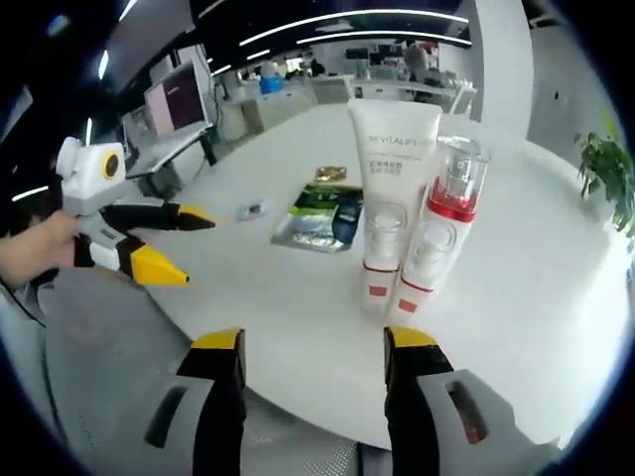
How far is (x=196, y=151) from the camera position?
1.721 meters

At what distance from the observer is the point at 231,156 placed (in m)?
0.643

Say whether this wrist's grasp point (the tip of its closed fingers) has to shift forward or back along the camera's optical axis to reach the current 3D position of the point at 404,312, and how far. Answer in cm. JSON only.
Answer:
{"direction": "forward", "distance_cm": 3.6}

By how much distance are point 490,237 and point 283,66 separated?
201.18 inches

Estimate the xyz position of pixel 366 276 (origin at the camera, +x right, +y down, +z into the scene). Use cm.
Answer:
(4.1, 3.0, 16.0)

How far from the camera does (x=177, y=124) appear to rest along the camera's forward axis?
0.548 metres

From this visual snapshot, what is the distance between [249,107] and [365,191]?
351.7 centimetres

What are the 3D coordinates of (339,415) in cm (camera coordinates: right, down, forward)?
(2.3, 15.9, 13.8)

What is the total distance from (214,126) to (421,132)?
2.153 feet

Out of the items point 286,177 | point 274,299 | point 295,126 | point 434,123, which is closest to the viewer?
point 434,123

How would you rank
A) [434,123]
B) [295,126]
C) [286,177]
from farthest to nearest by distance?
[295,126], [286,177], [434,123]

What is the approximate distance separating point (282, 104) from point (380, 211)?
2.871 metres

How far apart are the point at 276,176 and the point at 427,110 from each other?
39.7 centimetres

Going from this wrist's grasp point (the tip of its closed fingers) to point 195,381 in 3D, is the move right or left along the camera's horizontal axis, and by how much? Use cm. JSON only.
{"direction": "left", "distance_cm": 5.5}

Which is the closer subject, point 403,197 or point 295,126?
point 403,197

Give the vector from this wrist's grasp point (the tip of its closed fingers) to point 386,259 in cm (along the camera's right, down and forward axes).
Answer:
(3.9, -4.1, 1.3)

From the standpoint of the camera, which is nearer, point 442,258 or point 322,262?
point 442,258

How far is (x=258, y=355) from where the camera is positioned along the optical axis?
192mm

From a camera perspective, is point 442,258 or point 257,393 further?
point 257,393

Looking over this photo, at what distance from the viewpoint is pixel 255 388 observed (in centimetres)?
16.6

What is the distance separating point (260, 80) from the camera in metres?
2.391

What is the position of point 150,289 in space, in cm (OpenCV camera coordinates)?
(-29.0, 8.9, 28.0)

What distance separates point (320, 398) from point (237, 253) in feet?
0.758

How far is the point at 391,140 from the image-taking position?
121mm

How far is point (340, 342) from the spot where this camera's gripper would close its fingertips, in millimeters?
81

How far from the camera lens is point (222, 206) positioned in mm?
411

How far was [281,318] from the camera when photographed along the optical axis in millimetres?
220
